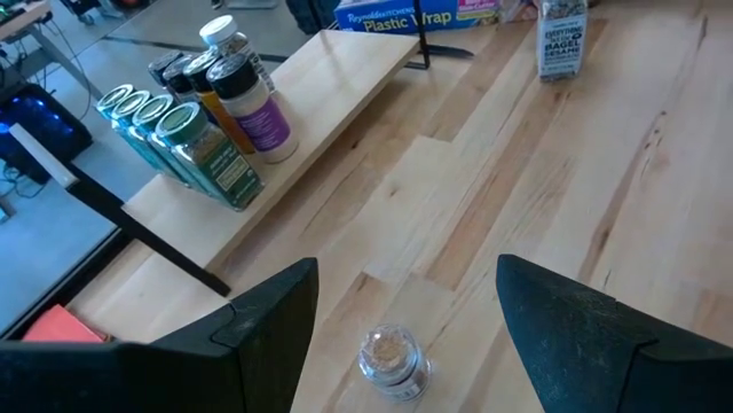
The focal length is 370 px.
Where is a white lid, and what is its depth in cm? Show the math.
Location: (218, 30)
Edge pixels: (201, 38), (234, 21)
Span in pixels = sqrt((234 - 201)^2 + (38 - 21)^2) = 37 px
True span ≈ 4.4 cm
Distance from the camera = focal length * true span / span in pixels = 370 * 4.4 / 37 = 44.0 cm
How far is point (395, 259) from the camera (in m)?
0.347
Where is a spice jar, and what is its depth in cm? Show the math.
Location: (233, 78)
Edge pixels: (220, 59), (285, 158)
Span in pixels = sqrt((285 - 220)^2 + (158 - 59)^2) = 118 px
True span ≈ 11.6 cm
Distance from the camera = focal length * true span / span in pixels = 370 * 11.6 / 118 = 36.4 cm
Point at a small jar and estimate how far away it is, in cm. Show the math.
Location: (202, 147)
Edge pixels: (169, 112), (251, 200)
Span in pixels = sqrt((251 - 169)^2 + (200 - 112)^2) = 120 px
True span ≈ 11.0 cm
Distance from the camera = focal length * true span / span in pixels = 370 * 11.0 / 120 = 33.9 cm
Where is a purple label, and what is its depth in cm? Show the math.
Location: (263, 124)
Edge pixels: (248, 137), (283, 116)
Span in pixels = sqrt((283 - 248)^2 + (137 - 116)^2) = 41 px
True span ≈ 4.2 cm
Distance from the camera = focal length * true span / span in pixels = 370 * 4.2 / 41 = 37.9 cm
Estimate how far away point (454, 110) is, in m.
0.451
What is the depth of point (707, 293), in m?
0.254
